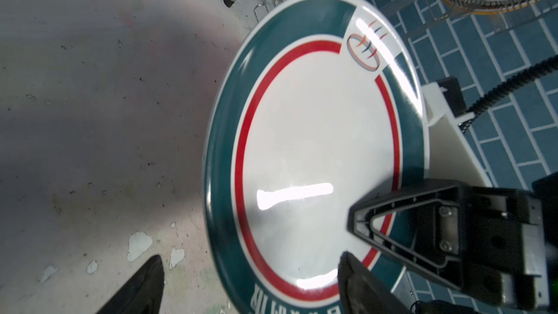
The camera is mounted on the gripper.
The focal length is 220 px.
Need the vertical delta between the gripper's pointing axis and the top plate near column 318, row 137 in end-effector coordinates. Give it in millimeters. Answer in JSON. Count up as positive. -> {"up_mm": 20}
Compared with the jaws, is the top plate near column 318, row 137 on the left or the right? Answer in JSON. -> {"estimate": "right"}
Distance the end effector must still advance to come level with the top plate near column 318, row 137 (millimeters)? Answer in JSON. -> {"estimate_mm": 62}
